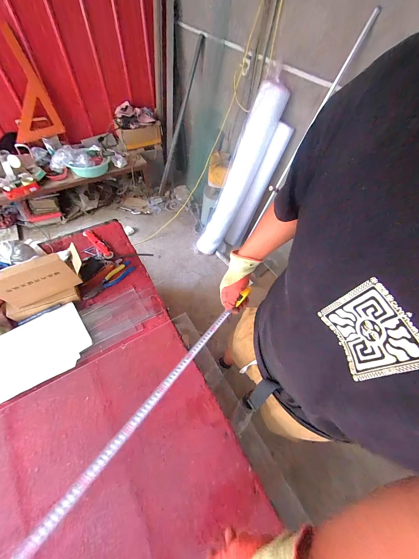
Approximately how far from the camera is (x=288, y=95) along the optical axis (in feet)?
4.302

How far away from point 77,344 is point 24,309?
0.665 feet

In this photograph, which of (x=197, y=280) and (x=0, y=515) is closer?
(x=0, y=515)

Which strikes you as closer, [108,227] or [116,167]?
[108,227]

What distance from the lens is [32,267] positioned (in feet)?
1.763

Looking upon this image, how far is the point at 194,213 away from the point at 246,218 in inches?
24.05

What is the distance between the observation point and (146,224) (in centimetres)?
210.4

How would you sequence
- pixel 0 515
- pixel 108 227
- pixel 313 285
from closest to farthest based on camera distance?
pixel 313 285 < pixel 0 515 < pixel 108 227

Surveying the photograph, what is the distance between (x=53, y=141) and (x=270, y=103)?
192.3 centimetres

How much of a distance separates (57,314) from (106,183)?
77.50 inches

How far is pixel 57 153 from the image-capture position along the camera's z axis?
1.713 metres

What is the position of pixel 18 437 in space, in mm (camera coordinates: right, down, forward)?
(-464, 383, 510)

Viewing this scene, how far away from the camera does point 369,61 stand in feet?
3.127

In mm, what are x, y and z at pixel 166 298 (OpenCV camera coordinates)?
(-333, 143, 1611)

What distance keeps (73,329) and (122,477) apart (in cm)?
39.9

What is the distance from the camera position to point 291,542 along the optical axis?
12.30 inches

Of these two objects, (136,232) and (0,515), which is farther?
(136,232)

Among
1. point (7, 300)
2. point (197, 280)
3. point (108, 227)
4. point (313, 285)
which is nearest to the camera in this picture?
point (313, 285)

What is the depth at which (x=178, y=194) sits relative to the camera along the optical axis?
2.288 metres

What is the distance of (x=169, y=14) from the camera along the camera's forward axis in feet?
5.058

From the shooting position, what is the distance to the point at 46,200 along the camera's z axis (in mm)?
1903

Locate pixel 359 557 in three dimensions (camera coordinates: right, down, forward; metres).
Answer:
(0.199, 0.369, 0.278)

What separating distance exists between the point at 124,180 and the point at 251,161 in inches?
56.36
